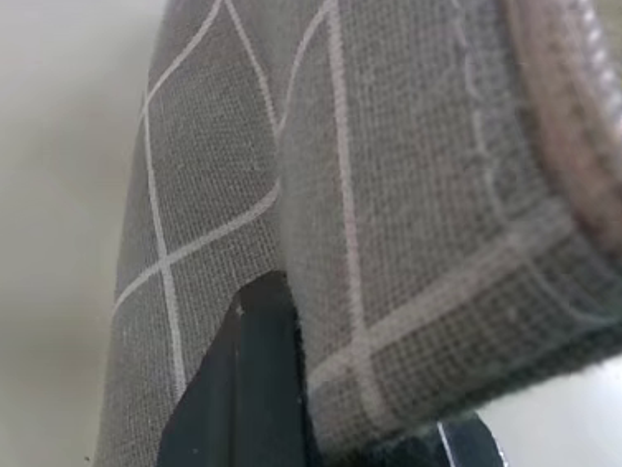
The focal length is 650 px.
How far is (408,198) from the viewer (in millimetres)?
62

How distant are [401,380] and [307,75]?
40 millimetres

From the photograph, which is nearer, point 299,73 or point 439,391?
point 439,391

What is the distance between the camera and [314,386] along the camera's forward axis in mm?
65

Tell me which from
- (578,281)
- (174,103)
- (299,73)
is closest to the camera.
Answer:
(578,281)

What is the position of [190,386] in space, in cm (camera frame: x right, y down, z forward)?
(-1.2, 1.6, 6.6)

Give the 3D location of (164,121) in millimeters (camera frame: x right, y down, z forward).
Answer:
(-32, -24, 140)

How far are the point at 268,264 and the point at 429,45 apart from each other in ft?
0.146

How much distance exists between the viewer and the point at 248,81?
11.8 centimetres

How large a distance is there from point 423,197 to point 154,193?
0.083 meters

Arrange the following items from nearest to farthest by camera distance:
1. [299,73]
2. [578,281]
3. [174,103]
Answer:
[578,281] < [299,73] < [174,103]

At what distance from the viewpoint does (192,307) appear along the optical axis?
0.109 metres

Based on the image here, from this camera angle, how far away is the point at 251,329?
67 millimetres

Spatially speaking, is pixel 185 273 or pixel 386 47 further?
pixel 185 273

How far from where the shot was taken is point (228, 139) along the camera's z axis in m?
0.119

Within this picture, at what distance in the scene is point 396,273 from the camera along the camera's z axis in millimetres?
61

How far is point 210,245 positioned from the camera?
11.3 cm

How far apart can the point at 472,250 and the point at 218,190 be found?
2.64 inches

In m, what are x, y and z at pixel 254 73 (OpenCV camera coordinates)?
(-0.010, -0.028, 0.116)

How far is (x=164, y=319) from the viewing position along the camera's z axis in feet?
0.371

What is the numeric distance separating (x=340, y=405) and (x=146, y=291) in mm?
67

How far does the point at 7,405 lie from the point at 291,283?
106 mm

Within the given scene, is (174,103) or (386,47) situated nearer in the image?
(386,47)
